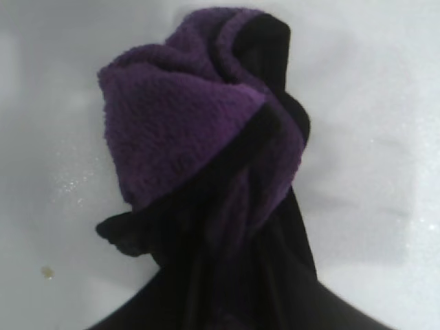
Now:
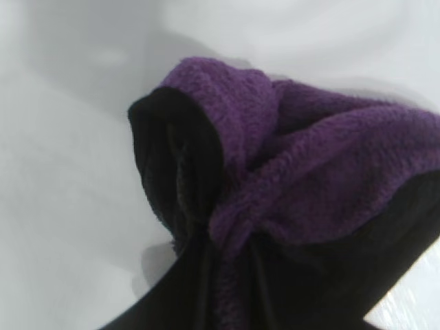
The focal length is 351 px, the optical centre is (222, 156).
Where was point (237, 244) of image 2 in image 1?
moved
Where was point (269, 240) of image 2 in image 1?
on the gripper
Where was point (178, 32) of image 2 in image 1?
out of view
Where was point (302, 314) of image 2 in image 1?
on the gripper
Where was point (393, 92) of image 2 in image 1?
out of view
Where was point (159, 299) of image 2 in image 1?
on the gripper
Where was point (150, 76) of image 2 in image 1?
out of view
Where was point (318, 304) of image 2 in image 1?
on the gripper
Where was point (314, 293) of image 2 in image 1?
on the gripper
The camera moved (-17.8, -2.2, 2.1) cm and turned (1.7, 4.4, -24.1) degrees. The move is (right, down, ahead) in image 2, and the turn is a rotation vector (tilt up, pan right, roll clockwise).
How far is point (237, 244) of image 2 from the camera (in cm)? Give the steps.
Same point in image 1: it moved, so can't triangulate
Estimated depth ≈ 10.9 cm
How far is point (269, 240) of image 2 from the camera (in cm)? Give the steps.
Same point in image 1: it moves with the camera, so can't triangulate
Estimated depth ≈ 10.2 cm
